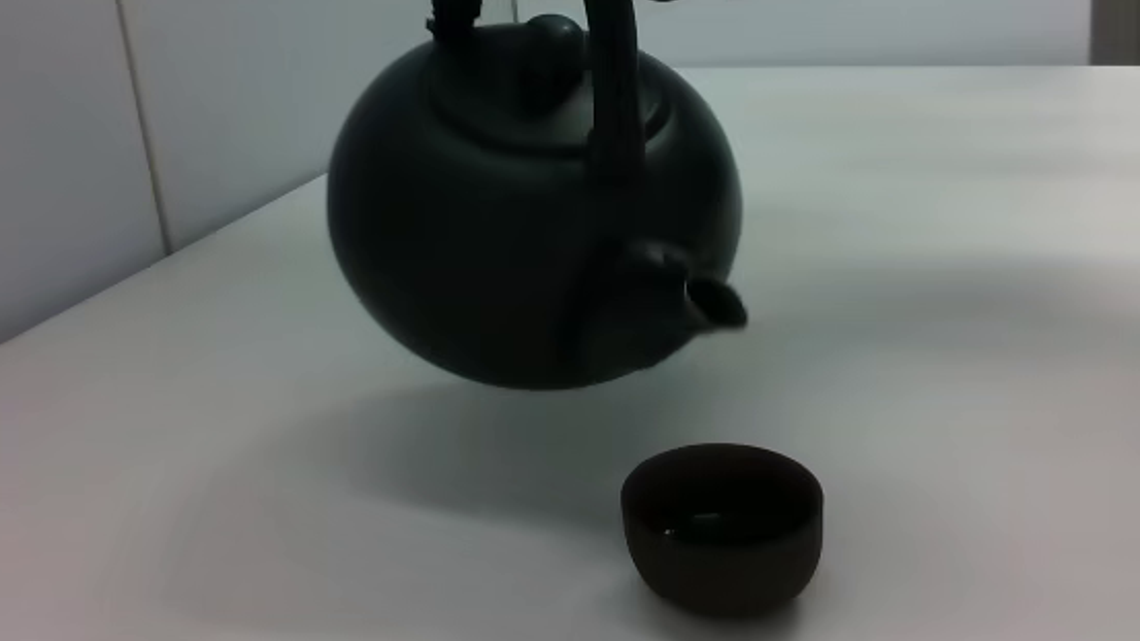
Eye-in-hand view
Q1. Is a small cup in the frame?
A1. yes

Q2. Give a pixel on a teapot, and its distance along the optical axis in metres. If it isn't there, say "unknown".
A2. <532, 221>, 0.329m

